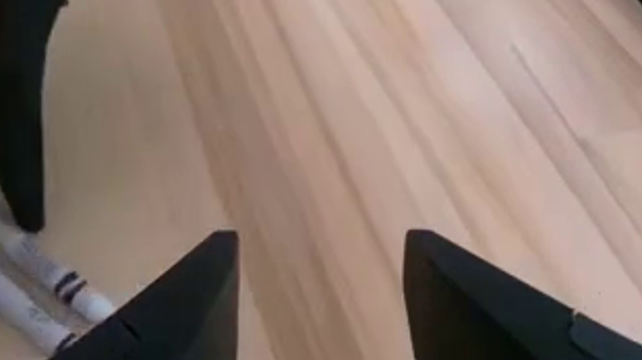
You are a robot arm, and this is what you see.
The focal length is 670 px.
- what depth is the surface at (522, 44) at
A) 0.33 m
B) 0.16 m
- A)
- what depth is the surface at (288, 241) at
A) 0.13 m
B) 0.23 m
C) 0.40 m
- B)
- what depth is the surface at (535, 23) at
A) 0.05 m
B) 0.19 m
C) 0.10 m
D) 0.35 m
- D)
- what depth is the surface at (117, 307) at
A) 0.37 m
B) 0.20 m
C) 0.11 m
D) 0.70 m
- B)
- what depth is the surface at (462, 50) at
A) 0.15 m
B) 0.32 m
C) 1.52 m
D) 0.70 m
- B)
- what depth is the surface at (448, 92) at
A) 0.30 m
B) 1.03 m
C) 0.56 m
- A)
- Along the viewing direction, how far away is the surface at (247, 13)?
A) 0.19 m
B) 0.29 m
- B)
